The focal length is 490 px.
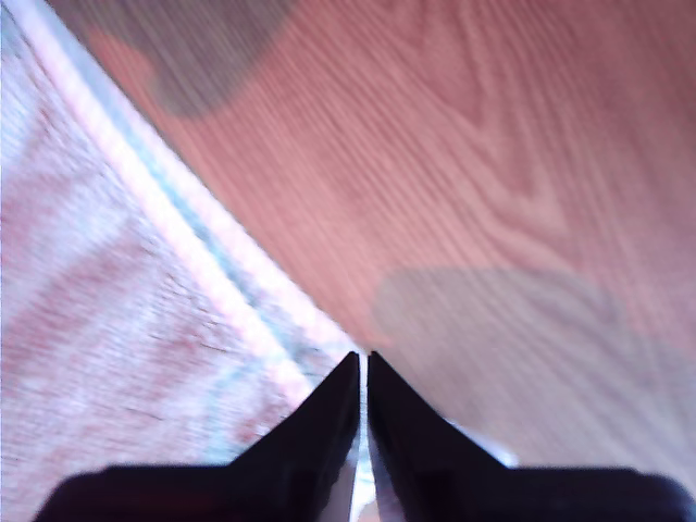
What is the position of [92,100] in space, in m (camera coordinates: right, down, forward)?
(-0.092, -0.058, 0.174)

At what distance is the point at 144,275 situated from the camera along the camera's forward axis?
17.4cm

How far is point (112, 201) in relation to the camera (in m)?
0.174

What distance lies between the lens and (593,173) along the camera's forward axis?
0.199 m

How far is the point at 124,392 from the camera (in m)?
0.177

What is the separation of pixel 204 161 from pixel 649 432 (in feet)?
0.671

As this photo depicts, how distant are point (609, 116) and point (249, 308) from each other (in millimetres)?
162

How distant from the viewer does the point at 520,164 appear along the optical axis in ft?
0.646

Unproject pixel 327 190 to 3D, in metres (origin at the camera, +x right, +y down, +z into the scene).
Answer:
(-0.011, -0.028, 0.190)

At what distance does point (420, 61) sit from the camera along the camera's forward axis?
0.639 ft

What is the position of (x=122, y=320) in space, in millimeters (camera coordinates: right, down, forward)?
(-82, 20, 174)

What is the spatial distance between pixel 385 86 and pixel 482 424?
0.137 meters

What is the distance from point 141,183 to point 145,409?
8.1 centimetres

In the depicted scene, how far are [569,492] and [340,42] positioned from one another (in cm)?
18.0

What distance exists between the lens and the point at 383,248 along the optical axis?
0.627 feet

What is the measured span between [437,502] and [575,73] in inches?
7.54

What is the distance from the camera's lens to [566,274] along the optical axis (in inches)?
7.75

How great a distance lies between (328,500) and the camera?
82 millimetres
